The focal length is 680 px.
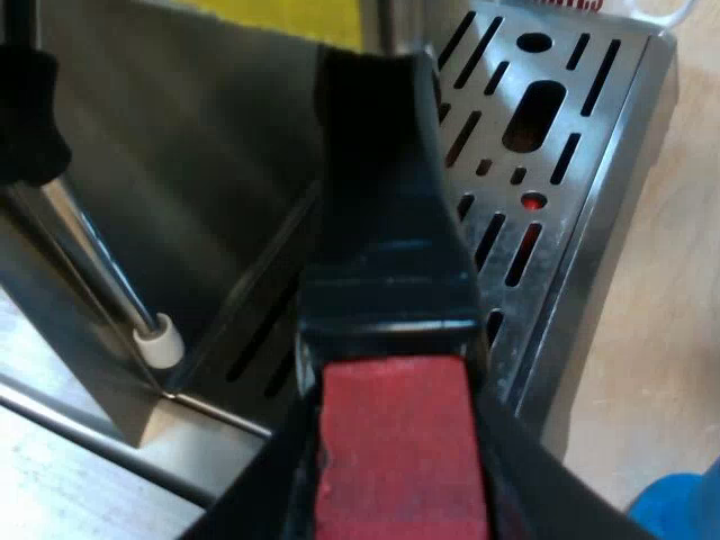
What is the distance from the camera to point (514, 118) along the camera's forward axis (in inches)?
12.77

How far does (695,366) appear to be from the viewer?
298 mm

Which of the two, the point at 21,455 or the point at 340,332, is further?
the point at 21,455

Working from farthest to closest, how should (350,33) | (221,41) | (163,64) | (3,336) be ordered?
1. (3,336)
2. (221,41)
3. (163,64)
4. (350,33)

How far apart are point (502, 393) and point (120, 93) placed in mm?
151

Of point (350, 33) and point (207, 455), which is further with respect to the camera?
point (207, 455)

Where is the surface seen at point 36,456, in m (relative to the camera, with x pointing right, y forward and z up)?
(-0.114, 0.236, -0.058)

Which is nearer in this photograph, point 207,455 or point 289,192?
point 207,455

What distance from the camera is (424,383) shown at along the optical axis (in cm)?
8.8

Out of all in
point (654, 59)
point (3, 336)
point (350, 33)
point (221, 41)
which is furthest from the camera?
point (654, 59)

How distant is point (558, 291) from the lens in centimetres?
26.0

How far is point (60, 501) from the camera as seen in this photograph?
8.87 inches

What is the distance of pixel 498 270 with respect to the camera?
267 mm

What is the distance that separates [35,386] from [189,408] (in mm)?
61

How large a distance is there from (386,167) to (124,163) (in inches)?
4.31

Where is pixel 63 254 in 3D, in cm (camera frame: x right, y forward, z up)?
(-8.2, 18.4, 0.9)

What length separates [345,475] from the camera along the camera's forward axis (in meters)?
0.08

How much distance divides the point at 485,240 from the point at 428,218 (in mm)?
181

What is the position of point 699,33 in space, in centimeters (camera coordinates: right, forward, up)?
(22.0, 45.7, 16.9)

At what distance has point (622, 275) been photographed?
1.088 feet

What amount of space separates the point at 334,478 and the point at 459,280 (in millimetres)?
32

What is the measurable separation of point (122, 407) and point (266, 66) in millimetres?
128

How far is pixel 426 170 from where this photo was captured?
10.9cm
